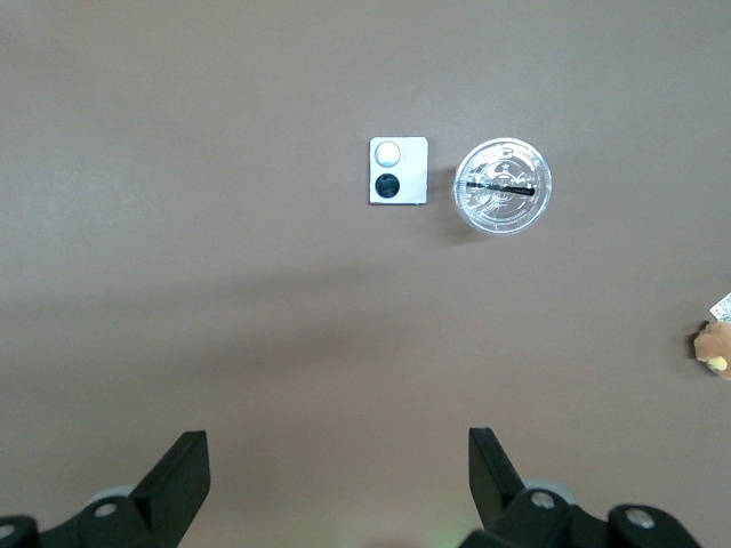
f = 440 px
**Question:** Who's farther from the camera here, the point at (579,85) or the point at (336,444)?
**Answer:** point at (336,444)

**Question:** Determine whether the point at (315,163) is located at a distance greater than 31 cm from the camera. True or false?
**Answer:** True.

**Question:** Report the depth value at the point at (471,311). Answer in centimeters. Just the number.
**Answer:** 61.4

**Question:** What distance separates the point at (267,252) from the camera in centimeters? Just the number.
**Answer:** 61.1

